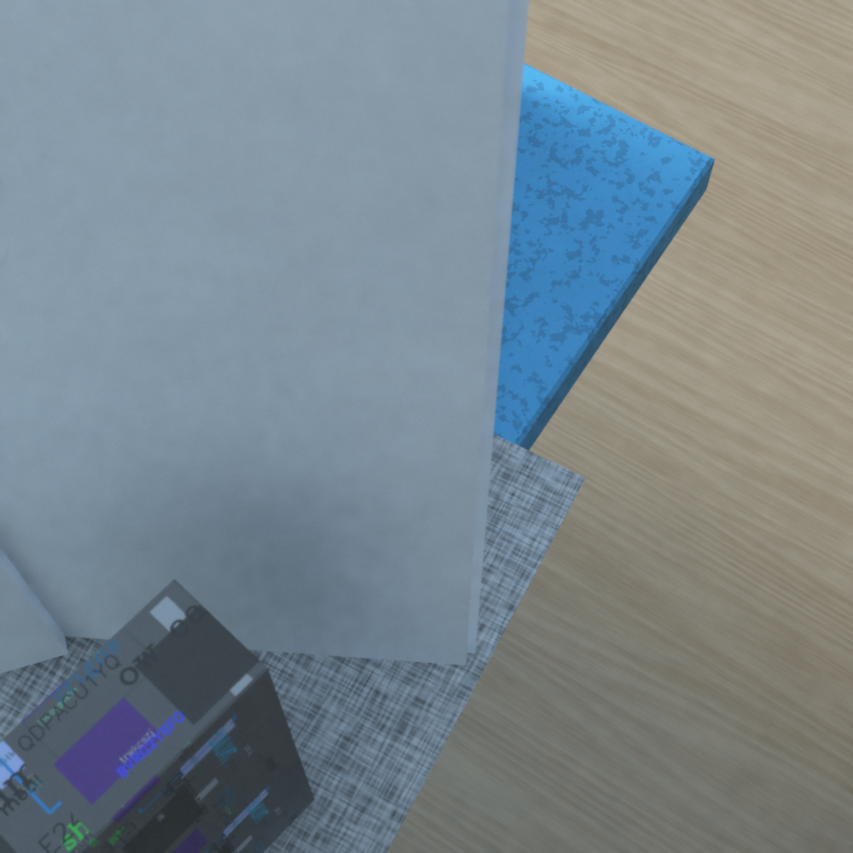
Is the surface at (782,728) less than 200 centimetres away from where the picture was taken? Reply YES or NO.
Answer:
YES.
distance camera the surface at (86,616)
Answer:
58.9 centimetres.
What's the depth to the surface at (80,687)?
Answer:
42.1 centimetres.
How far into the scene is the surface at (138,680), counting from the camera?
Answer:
42.2 centimetres.
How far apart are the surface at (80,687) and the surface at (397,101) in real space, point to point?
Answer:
21.5 centimetres.
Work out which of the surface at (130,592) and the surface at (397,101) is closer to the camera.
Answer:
The surface at (397,101).
